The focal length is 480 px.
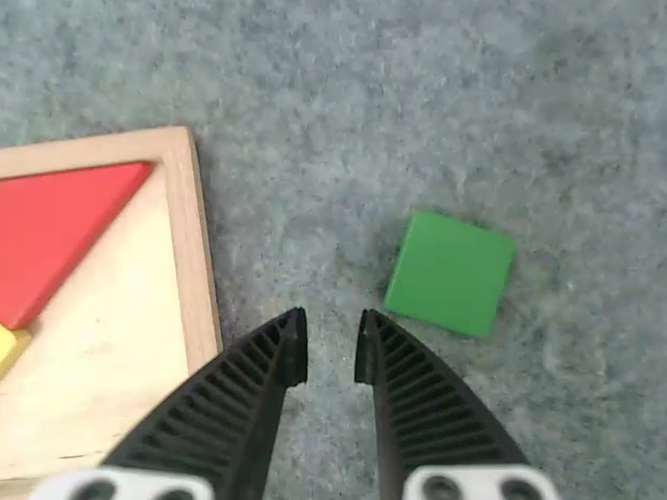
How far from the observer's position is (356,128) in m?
0.17

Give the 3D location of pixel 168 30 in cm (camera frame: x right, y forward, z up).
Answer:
(-5.9, 17.4, 7.8)

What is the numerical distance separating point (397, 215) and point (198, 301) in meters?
0.07

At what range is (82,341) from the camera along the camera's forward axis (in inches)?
6.48

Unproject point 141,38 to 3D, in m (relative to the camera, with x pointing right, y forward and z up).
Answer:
(-0.068, 0.174, 0.075)

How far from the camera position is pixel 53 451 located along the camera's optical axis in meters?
0.16

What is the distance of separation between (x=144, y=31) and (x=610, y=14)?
170mm

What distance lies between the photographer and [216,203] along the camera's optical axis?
17.0 centimetres

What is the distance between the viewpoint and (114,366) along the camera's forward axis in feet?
0.54

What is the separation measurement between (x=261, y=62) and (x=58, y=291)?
0.346ft

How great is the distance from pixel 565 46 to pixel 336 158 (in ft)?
0.31

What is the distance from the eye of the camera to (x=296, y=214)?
171 mm

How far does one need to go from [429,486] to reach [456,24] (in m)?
0.16

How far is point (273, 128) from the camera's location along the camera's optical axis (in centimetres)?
17.2

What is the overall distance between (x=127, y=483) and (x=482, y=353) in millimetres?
126

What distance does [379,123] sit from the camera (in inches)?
6.81

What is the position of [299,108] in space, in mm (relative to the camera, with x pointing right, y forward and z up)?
(-12, 173, 51)

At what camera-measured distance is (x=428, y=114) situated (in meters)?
0.17
